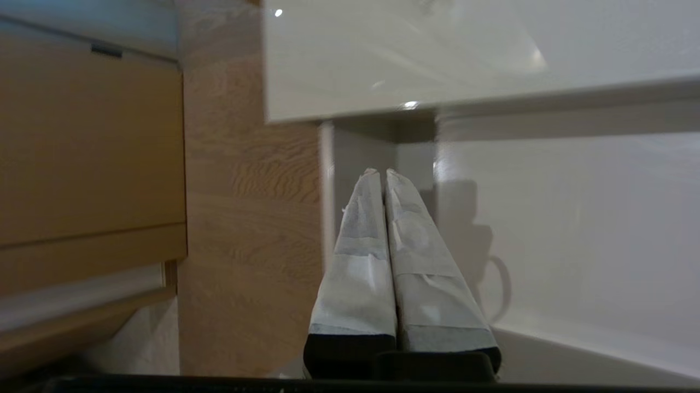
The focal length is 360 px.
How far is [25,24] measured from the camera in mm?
1135

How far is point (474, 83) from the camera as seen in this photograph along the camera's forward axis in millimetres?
257

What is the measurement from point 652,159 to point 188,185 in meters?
1.597

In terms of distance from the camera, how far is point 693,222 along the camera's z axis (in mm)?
350

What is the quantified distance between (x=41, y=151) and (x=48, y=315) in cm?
65.8

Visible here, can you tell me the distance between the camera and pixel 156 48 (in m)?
1.444

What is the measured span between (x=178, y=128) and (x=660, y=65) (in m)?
1.624

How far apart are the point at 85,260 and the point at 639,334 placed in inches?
63.39

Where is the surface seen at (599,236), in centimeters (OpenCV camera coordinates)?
(28.0, 3.7, 39.5)

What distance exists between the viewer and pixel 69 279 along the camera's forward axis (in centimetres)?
130.3

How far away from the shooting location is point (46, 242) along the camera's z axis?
122.8 cm

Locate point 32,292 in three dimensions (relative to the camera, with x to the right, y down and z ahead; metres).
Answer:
(-1.110, 0.311, 1.240)

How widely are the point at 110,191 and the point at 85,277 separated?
0.335 m

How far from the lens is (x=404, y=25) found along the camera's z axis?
281 mm

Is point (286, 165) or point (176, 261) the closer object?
point (286, 165)

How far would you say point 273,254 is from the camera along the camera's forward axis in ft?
4.293

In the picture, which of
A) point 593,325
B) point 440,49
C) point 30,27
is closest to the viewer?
point 440,49

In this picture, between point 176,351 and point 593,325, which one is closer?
point 593,325

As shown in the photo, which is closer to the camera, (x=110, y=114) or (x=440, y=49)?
(x=440, y=49)

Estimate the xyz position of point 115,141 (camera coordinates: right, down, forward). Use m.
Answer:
(-0.896, -0.240, 1.356)

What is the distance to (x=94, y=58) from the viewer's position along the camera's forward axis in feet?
4.213

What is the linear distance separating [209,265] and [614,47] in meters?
1.576

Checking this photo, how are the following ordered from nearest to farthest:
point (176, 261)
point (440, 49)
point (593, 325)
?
point (440, 49), point (593, 325), point (176, 261)
